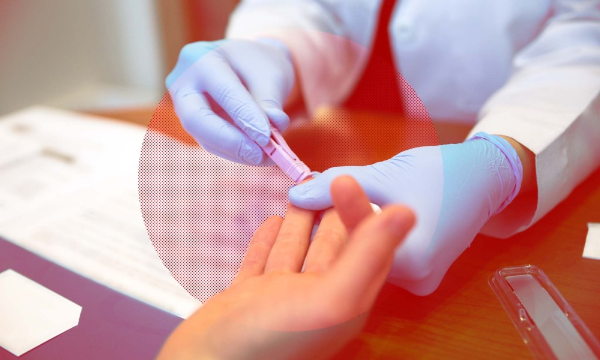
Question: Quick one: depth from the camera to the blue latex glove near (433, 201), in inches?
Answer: 15.2

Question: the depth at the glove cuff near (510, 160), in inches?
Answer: 17.8

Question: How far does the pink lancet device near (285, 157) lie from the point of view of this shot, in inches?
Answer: 15.9

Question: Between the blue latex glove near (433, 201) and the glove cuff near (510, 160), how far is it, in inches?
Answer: 4.2

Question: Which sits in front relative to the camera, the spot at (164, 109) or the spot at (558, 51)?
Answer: spot at (164, 109)

